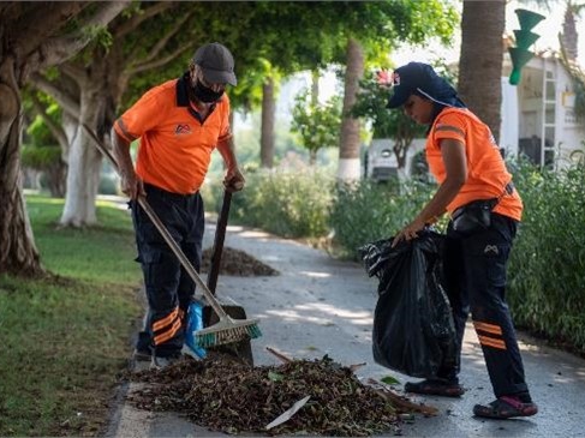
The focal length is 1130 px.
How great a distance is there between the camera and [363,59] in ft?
73.9

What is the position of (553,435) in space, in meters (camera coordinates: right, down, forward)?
(1.34, 1.11, 5.81)

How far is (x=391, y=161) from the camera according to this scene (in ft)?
79.3

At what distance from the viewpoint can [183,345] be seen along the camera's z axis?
7085 mm

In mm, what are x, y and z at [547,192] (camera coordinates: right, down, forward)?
(2077, -216, 9206)

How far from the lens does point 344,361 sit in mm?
7727

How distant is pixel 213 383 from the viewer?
603 centimetres

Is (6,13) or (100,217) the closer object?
(6,13)

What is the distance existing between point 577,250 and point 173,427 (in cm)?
399

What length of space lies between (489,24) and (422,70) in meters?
5.28

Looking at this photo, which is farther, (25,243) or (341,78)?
(341,78)

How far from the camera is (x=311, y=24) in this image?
55.9ft

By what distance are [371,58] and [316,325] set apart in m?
12.9

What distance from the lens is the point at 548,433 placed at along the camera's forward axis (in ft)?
19.1

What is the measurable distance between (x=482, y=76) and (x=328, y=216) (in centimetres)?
937

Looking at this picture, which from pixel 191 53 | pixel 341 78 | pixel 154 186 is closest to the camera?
pixel 154 186

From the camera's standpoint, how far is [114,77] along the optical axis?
19886 mm

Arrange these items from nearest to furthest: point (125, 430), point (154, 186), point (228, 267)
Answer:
point (125, 430) < point (154, 186) < point (228, 267)

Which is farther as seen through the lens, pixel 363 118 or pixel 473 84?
pixel 363 118

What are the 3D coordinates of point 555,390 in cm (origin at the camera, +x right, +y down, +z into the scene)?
(164, 107, 702)

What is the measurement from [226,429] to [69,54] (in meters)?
6.70

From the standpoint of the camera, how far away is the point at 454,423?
5966mm

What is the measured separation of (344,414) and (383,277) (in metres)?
0.86
